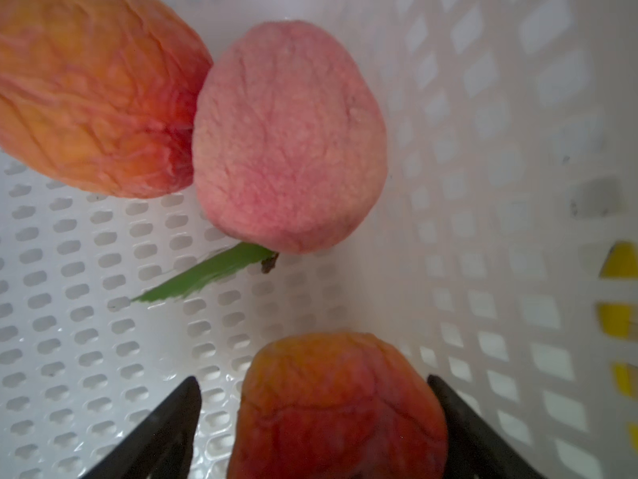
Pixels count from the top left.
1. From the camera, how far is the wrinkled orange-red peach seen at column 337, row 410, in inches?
2.7 inches.
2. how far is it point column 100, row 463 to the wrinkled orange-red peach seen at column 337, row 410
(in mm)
55 millimeters.
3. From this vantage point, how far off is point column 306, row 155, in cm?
6.8 centimeters.
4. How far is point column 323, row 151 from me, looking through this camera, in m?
0.068 meters.
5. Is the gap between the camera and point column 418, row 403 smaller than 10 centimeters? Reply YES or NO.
YES.
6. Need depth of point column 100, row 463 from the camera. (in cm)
6.0 centimeters.
